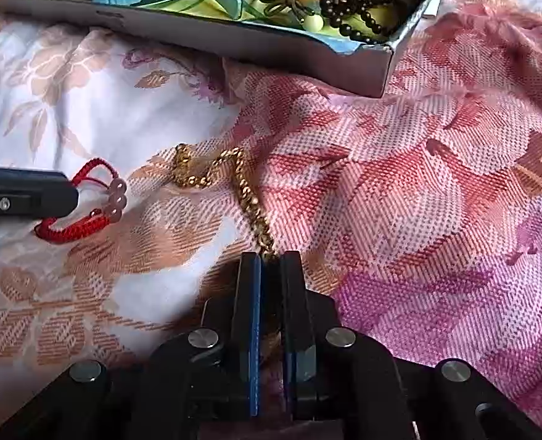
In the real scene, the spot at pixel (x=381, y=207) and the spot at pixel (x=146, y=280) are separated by 7.7 cm, point to point.
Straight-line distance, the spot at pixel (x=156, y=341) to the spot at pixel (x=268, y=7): 19.2 cm.
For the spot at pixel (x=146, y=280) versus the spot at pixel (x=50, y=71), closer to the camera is the spot at pixel (x=146, y=280).
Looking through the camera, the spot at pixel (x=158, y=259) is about 11.8 cm away.
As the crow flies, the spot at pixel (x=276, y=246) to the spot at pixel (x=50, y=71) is 19.4 cm.
